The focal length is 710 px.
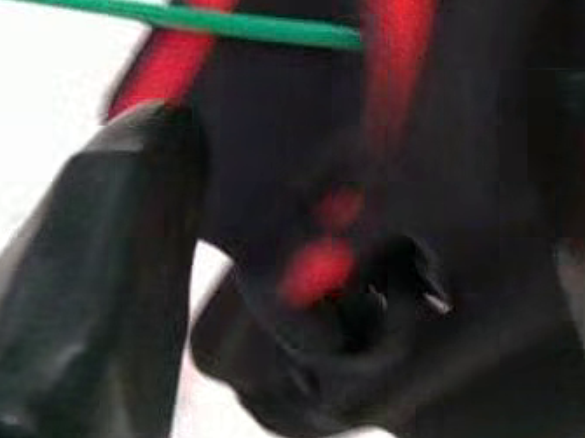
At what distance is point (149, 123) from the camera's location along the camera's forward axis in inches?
3.21

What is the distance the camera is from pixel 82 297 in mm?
62

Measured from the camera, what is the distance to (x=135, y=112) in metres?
0.09

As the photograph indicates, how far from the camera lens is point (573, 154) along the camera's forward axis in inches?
3.22

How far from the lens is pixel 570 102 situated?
8.4cm

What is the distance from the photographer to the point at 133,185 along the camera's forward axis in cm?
7.0
